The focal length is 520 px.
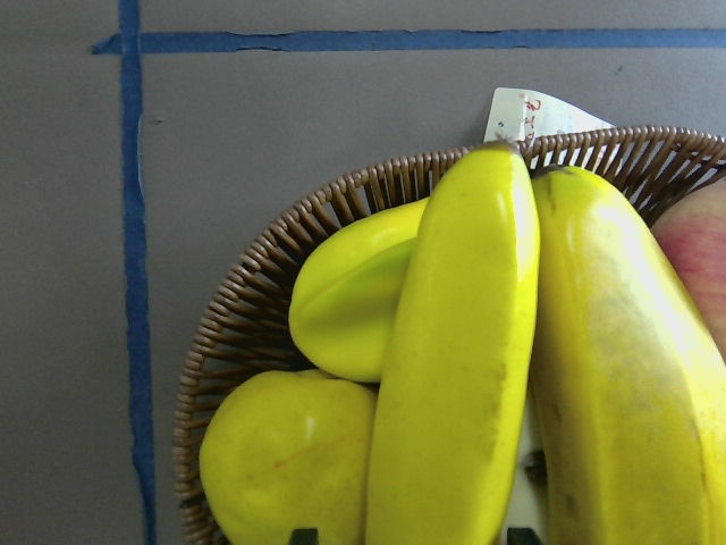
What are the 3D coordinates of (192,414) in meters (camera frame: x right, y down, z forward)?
(-0.065, 0.055, 0.198)

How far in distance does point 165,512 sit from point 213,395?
73mm

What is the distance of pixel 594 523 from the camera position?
14.4cm

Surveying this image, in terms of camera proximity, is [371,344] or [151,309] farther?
[151,309]

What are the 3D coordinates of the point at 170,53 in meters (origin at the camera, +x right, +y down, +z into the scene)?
(-0.091, -0.102, 0.248)

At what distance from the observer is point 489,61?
0.265 metres

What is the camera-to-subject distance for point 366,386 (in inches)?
7.20

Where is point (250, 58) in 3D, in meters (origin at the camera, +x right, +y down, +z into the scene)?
(-0.055, -0.102, 0.252)

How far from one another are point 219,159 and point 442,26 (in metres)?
0.130

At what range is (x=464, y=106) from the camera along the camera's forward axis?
26.2cm

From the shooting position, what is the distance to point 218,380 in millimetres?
207

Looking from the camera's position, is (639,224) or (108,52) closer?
(639,224)

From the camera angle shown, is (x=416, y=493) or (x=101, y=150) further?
(x=101, y=150)

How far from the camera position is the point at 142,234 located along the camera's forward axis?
9.49 inches

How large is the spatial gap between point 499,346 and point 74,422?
196 mm

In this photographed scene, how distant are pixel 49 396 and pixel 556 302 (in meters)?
0.217

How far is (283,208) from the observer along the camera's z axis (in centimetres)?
24.9

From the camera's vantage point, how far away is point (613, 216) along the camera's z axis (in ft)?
0.540

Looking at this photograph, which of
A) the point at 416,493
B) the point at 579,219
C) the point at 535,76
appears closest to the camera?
the point at 416,493

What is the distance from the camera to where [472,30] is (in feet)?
0.871

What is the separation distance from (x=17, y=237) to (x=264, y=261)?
0.397ft

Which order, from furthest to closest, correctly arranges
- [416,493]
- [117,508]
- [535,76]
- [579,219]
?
[535,76], [117,508], [579,219], [416,493]

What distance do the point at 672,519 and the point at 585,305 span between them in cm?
6.4
